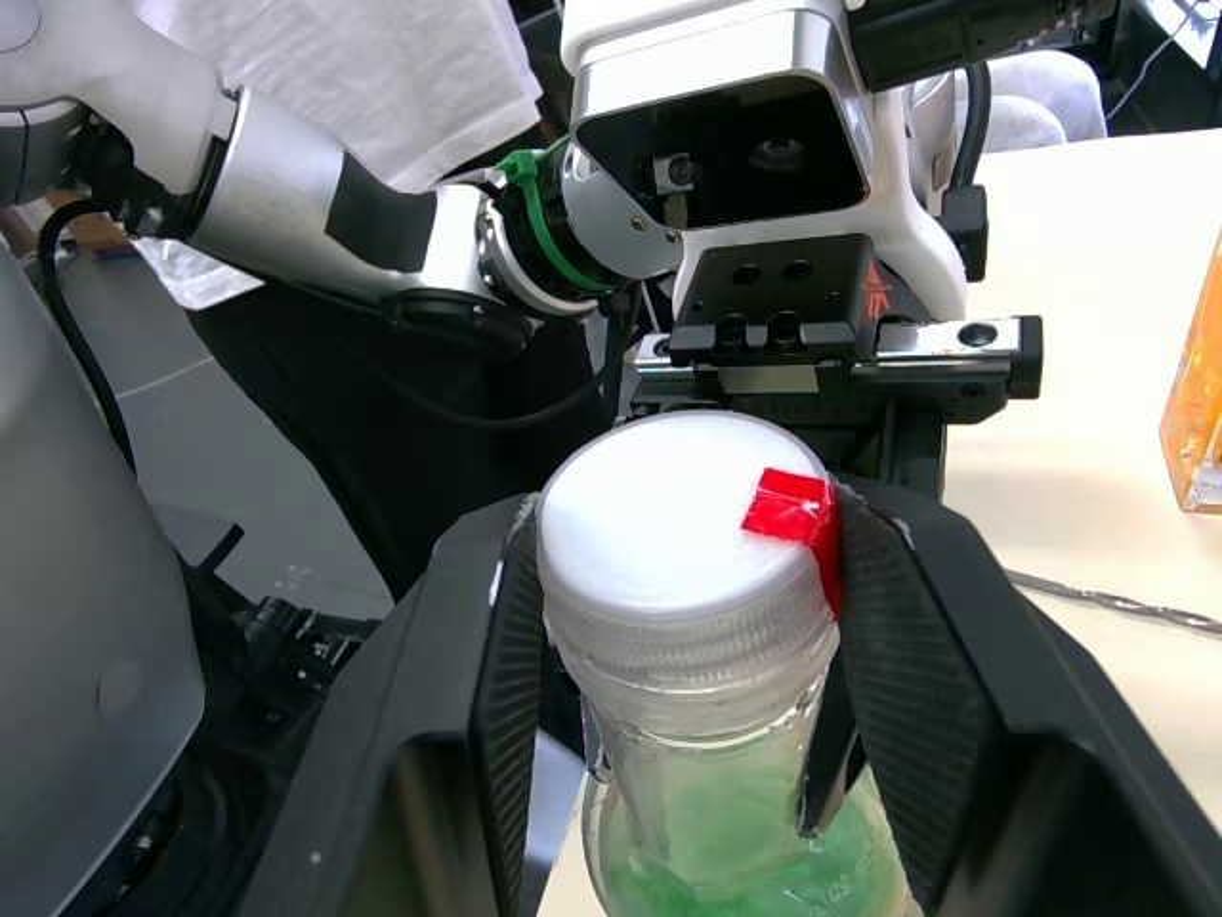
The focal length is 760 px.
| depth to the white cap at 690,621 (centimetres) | 8.1 |
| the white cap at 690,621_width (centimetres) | 3.2 |
